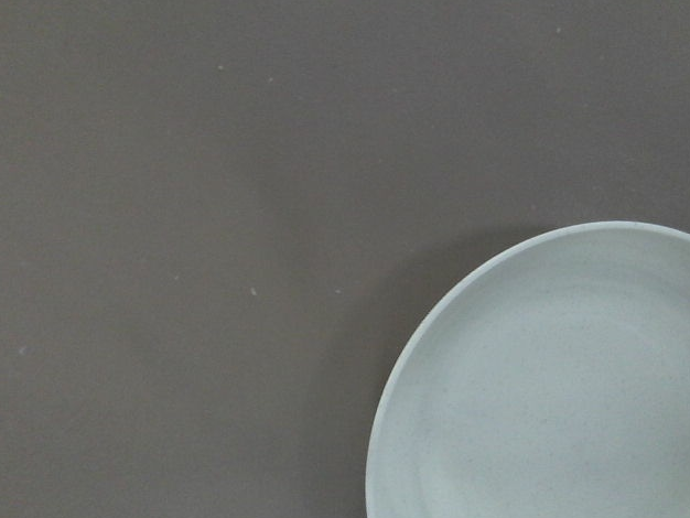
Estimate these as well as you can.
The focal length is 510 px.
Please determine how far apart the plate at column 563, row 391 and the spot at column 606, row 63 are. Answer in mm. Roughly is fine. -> 147 millimeters
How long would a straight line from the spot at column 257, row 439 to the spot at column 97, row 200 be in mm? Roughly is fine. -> 118 millimeters
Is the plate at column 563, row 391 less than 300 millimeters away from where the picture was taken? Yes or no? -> Yes
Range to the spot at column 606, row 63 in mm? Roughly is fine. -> 229 millimeters
